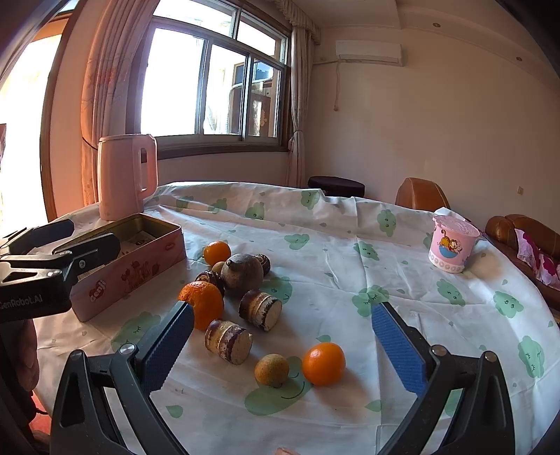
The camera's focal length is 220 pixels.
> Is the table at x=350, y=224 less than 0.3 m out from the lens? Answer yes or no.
No
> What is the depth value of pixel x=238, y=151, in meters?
Roughly 1.70 m from the viewpoint.
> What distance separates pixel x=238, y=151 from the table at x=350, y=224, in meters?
Around 1.57 m, point to point.
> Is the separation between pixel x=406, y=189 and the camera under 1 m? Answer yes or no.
No
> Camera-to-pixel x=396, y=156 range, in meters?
It's about 2.00 m away.
